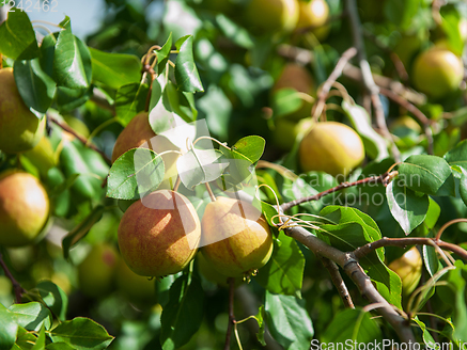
[request] Give the depth of the green leaf at (182, 313) relative to the camera.
[reply] 53.5 cm, roughly.
[request] Work out how far the ripe pear at (159, 234) is from the camera's viewpoint.
[reply] Close to 43.9 cm.
[request] What distance is point (157, 142) from the camera at?
[reply] 46.8 cm or so.
